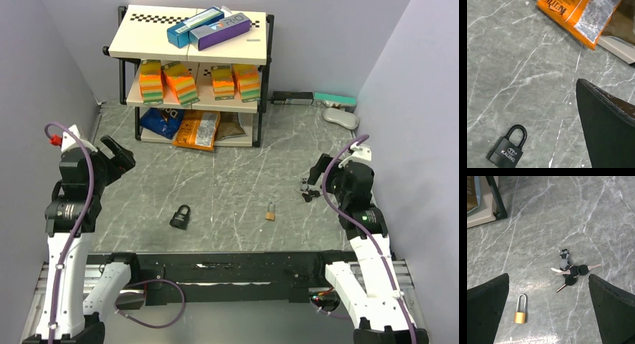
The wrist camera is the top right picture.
(1) Let me know the length of the black padlock near x=508, y=150. I need it in inches.
Solution: 3.6 inches
(2) Is the black padlock near x=508, y=150's width bigger than 5.2 inches? (yes/no)
Solution: No
